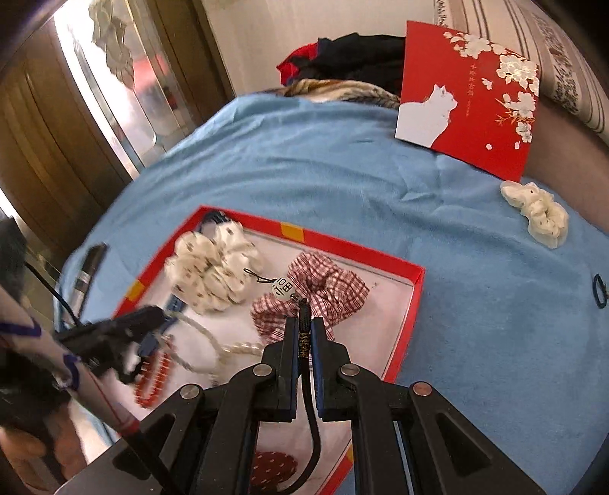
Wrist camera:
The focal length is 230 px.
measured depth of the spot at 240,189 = 31.0 centimeters
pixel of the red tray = 413,305
